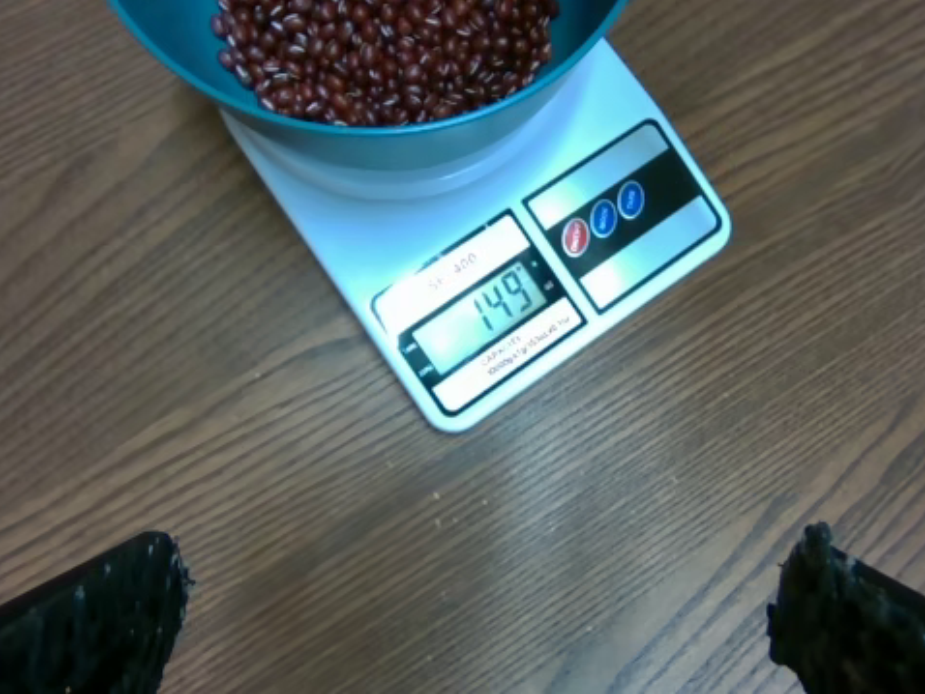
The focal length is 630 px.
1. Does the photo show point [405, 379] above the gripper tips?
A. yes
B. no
A.
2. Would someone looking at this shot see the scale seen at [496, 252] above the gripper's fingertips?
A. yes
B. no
A.
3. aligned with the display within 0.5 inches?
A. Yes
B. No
B.
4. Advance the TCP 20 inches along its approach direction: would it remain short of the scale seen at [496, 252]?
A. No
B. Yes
A.
